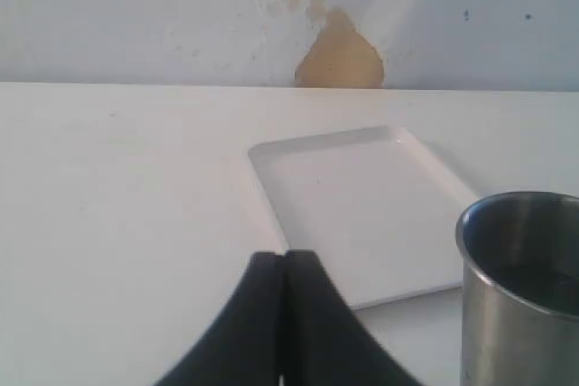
Looking at the steel tumbler near [551, 314], would the tray near [364, 208] have to come closer to the camera or go farther from it to end up there? closer
To get the tray near [364, 208] over to the steel tumbler near [551, 314], would it have to go right or left in the image? right
